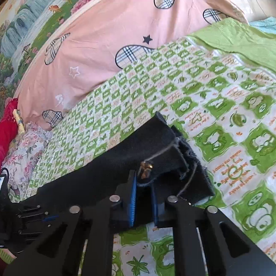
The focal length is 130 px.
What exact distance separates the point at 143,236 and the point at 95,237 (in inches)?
3.36

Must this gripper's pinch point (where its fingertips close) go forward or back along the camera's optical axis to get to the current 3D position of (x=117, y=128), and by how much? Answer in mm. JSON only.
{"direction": "forward", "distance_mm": 198}

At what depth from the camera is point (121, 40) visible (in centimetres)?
45.3

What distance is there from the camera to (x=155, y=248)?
0.293 feet

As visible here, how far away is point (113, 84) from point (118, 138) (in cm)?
31.1

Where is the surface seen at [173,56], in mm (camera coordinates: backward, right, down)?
(-368, 119, -276)

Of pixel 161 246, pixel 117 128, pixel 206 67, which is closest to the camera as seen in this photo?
pixel 161 246

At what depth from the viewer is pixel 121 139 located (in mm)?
269

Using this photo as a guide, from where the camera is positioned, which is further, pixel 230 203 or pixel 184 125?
pixel 184 125

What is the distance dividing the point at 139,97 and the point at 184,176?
0.29m

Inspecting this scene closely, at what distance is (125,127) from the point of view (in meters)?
0.30

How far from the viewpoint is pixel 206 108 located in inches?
6.60

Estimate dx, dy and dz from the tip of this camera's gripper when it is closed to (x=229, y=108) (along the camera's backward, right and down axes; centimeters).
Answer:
(-0.9, 11.4, -7.8)

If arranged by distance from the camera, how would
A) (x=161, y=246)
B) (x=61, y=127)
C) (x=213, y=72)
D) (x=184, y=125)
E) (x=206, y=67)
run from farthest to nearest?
(x=61, y=127)
(x=206, y=67)
(x=213, y=72)
(x=184, y=125)
(x=161, y=246)

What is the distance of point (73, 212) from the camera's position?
0.204ft

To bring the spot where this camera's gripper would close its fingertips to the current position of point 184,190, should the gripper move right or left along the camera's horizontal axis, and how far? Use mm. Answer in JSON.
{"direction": "right", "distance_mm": 35}

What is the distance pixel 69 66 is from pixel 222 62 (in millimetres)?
608

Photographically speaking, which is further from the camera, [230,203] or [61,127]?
[61,127]

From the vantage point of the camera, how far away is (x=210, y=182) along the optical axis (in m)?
0.10

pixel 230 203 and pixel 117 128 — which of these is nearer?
pixel 230 203

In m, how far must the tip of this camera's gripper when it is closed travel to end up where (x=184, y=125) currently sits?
0.09

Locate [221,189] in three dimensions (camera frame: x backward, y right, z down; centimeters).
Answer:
(-9.2, 7.4, 4.6)

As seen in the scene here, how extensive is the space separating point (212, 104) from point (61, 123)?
0.69 meters

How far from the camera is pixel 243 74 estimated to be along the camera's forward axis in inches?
6.23

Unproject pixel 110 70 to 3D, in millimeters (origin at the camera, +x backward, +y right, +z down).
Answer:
(-532, -128, -308)

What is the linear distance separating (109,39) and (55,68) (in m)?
0.30

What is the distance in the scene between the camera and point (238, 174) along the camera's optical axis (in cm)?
8.9
